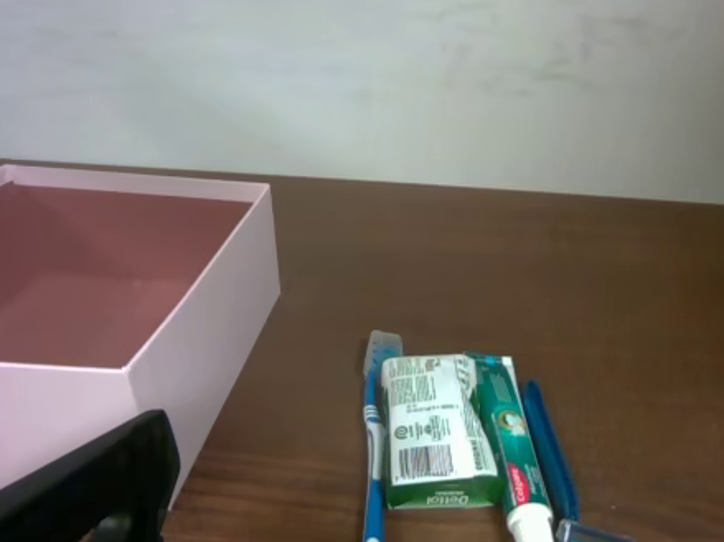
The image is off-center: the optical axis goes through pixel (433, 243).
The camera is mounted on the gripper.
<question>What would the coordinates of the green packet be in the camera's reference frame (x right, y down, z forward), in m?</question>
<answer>(0.003, 0.107, 0.253)</answer>
